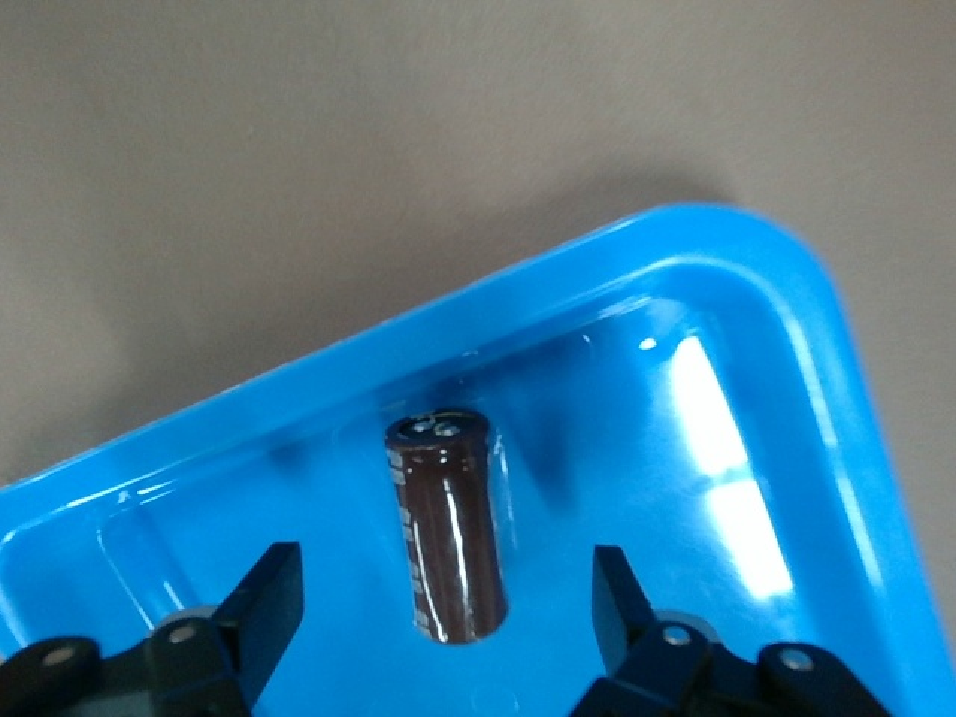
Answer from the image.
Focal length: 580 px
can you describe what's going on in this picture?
a shiny blue plastic tray sits on a plain greyish-brown surface, with a dark brown cylindrical capacitor inside it. two black gripper fingers reach in from the bottom of the view, one on each side of the capacitor. bright light is reflecting off the right side of the tray.
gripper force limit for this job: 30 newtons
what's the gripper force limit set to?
30 newtons
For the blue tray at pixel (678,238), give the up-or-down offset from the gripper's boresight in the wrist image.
Move 9.3 cm up.
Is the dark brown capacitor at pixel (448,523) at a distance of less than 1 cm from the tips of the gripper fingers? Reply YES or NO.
NO
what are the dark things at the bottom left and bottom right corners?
they're the black fingers of the gripper.
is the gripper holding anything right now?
no, its fingers are open.
